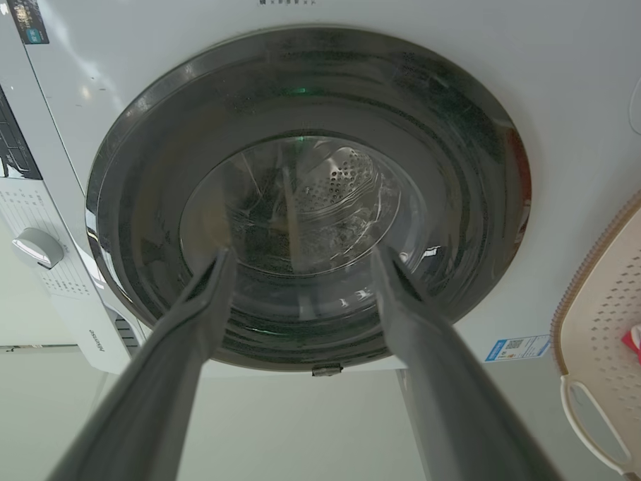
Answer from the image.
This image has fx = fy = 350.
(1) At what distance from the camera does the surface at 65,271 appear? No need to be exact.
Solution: 18 in
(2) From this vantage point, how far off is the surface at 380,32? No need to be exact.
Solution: 12 in
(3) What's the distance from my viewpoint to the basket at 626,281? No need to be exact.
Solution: 18 in
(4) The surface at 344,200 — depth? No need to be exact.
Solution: 18 in
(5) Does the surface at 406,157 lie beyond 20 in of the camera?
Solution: no
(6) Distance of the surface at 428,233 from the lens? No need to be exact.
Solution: 17 in
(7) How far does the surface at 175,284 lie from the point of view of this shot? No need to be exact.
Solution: 18 in
